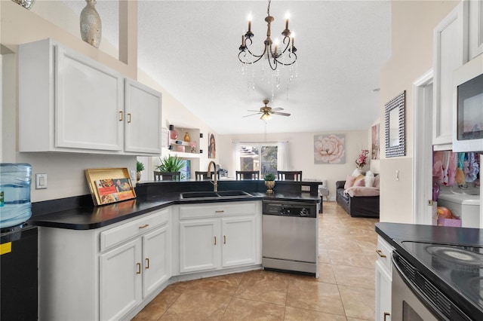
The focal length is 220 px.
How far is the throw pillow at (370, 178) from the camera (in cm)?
536.3
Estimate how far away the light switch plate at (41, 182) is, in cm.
163.1
